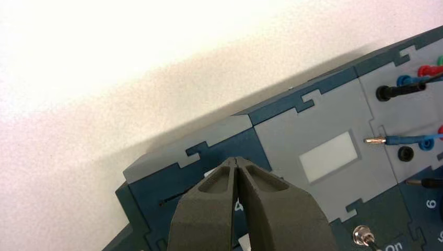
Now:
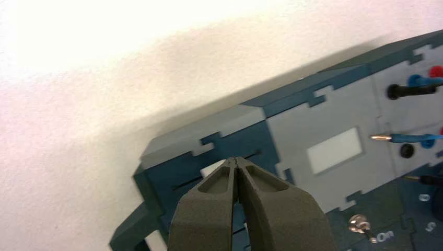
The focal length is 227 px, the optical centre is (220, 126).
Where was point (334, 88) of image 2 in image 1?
[322, 92]
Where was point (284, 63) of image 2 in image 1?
[273, 74]
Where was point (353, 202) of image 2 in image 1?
[355, 211]
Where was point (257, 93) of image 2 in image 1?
[248, 105]
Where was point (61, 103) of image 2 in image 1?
[49, 123]
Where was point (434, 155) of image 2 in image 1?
[436, 157]
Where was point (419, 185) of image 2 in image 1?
[423, 190]
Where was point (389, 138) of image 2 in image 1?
[384, 140]
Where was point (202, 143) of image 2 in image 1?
[189, 153]
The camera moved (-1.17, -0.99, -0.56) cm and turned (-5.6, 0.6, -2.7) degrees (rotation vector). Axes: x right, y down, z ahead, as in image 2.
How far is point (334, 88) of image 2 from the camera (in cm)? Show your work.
In image 1: (322, 92)
Lens distortion: small
Corrected for the turn = (322, 92) rotated by (5.6, -0.6, 2.7) degrees = (323, 74)
Parallax in y = 74 - 88 = -14 px
Pixels from centre = 74 - 126 = -52 px
Depth = (focal length * move down - pixels from centre * move ahead) / parallax = (227 * (-0.99) - (-52) * (-0.56)) / (-14) = (-224.73 - 29.12) / (-14) = -253.85 / (-14) = 18.1 cm
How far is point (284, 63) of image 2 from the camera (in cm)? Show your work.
In image 1: (273, 74)
Lens distortion: small
Corrected for the turn = (273, 74) rotated by (5.6, -0.6, 2.7) degrees = (275, 53)
Parallax in y = 53 - 63 = -10 px
Pixels from centre = 53 - 126 = -73 px
Depth = (focal length * move down - pixels from centre * move ahead) / parallax = (227 * (-0.99) - (-73) * (-0.56)) / (-10) = (-224.73 - 40.88) / (-10) = -265.61 / (-10) = 26.6 cm
